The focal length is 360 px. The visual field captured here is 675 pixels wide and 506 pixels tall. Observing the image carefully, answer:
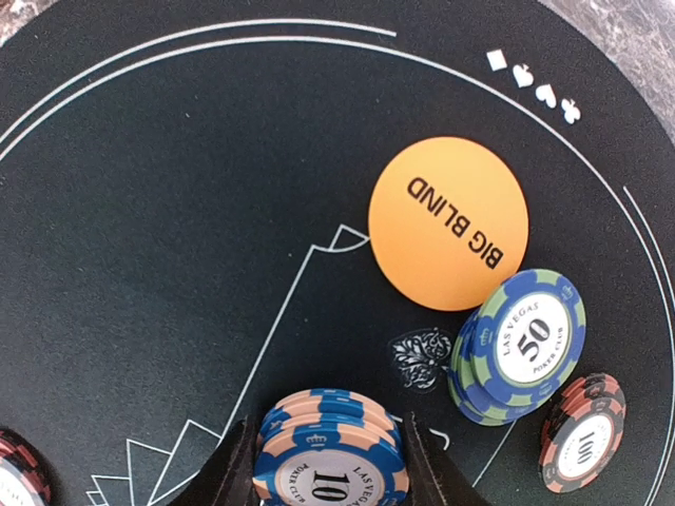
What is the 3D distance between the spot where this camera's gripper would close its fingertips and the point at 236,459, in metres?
0.031

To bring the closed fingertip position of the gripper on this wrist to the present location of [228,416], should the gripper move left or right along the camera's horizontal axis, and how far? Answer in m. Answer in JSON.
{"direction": "left", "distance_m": 0.030}

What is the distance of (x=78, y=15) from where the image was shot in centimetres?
9.2

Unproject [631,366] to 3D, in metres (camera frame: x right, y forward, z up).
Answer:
(0.122, 0.105, -0.045)

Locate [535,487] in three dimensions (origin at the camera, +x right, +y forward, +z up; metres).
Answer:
(0.080, 0.104, -0.091)

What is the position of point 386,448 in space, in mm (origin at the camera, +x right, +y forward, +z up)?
(14, 74, -45)

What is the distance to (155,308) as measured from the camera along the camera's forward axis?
9.6 cm

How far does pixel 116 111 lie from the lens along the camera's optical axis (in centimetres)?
9.4

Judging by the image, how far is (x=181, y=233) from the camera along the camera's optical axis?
0.315ft

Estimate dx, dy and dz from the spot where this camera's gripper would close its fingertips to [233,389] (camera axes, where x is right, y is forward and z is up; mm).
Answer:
(-28, 4, 12)

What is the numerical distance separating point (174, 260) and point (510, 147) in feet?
0.350

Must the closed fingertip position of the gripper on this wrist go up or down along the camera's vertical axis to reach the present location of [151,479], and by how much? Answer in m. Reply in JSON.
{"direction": "down", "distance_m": 0.025}

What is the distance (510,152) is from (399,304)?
0.193 feet

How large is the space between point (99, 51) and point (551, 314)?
6.51 inches

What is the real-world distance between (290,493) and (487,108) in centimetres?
12.4

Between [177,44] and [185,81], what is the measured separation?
15 mm

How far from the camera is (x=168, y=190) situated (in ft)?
0.314

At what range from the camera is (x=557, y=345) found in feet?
0.289

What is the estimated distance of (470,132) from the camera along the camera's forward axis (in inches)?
3.90

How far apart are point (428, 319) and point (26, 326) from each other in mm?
134

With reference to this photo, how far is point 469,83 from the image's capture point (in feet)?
0.324

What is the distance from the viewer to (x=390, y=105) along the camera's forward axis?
9.8 centimetres
